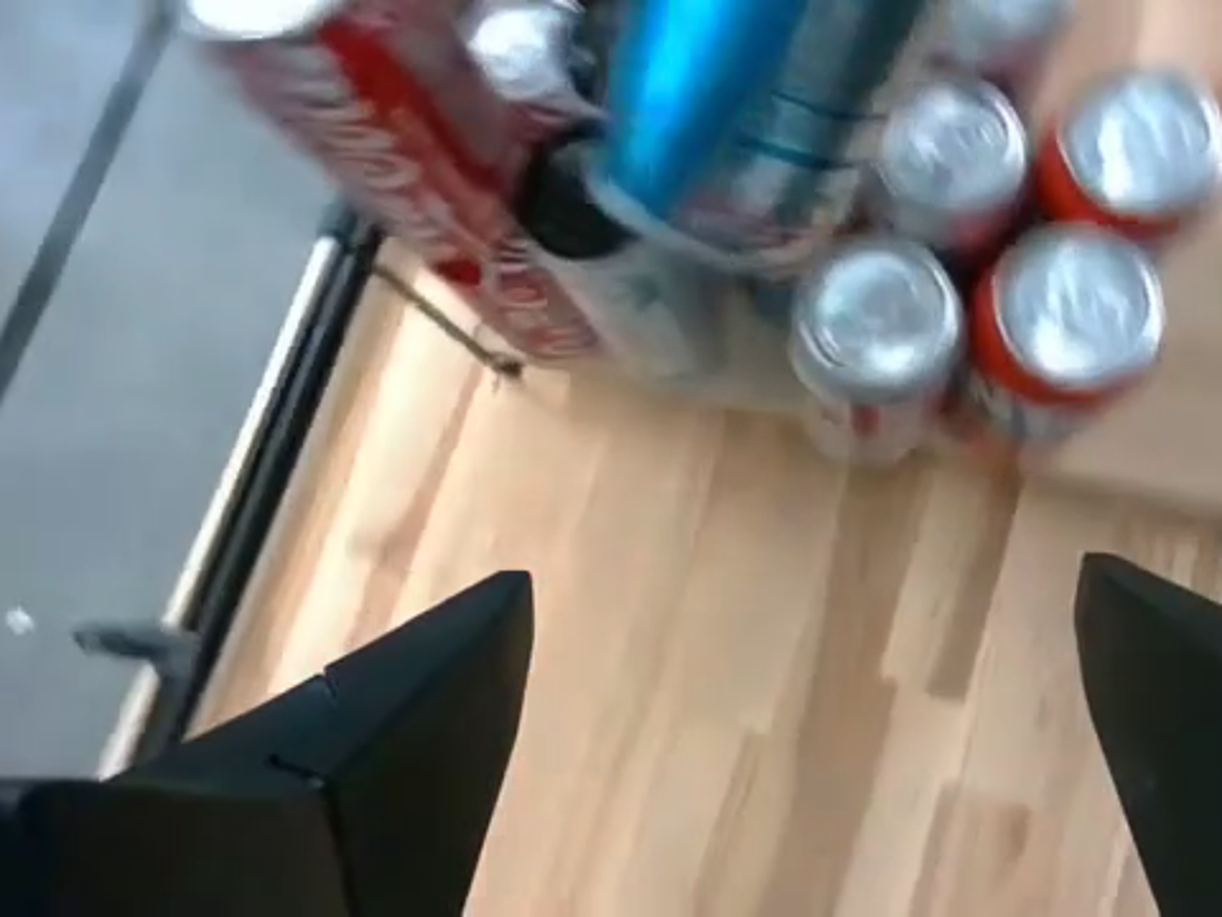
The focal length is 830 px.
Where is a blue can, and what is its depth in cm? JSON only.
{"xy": [754, 80], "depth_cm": 17.2}
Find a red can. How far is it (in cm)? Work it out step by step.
Position in the image: (1134, 154)
Endpoints: (1131, 72), (1131, 235)
Apparent size = 235 - 72 = 163 px
Physical size ≈ 5.8 cm
Depth = focal length · physical size / apparent size = 830 · 5.8 / 163 = 29.5 cm
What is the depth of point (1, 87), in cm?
176.5
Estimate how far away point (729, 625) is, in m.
0.437
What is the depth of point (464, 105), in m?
0.251
